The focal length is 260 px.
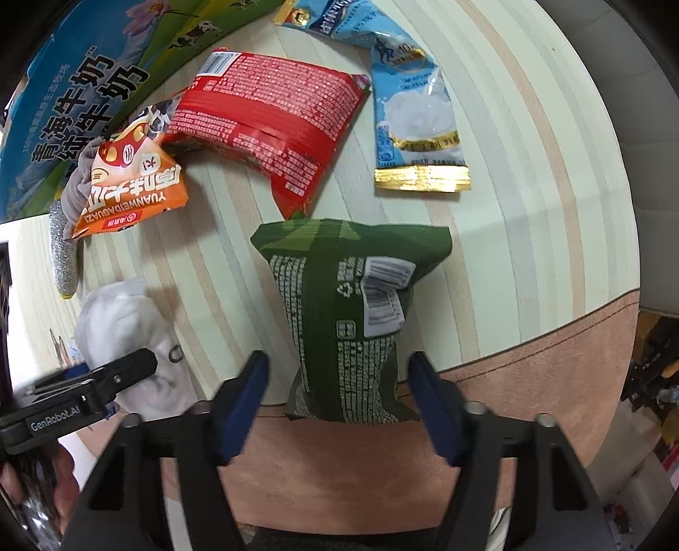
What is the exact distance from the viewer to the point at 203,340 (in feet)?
0.587

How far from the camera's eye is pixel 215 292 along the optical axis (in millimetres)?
167

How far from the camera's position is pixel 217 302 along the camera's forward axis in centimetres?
16.9

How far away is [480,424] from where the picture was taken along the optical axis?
62mm

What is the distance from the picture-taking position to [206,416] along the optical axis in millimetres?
65

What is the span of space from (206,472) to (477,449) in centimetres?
6.9

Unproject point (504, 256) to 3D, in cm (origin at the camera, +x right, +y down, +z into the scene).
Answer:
(9.8, -1.8, 13.1)

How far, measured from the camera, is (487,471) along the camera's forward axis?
0.147 ft

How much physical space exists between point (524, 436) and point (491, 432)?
0.014m

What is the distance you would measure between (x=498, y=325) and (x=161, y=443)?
0.175m

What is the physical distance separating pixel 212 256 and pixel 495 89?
8.60 inches

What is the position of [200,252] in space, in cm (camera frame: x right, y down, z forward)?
(-9.5, -2.4, 16.2)

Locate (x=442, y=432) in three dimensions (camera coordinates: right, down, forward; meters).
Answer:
(0.035, 0.048, 0.072)

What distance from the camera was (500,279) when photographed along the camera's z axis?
0.440 ft

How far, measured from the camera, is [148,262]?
0.565ft

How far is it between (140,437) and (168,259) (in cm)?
15.2

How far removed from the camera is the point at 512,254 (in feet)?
0.424
